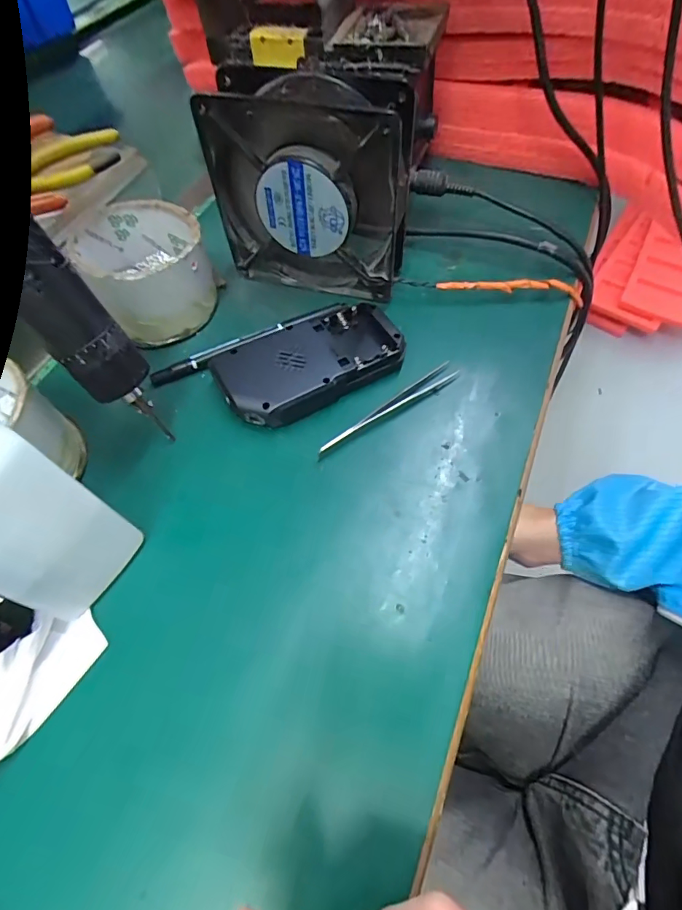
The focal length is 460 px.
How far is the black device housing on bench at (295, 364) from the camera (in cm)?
29.3
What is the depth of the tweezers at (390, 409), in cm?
28.0
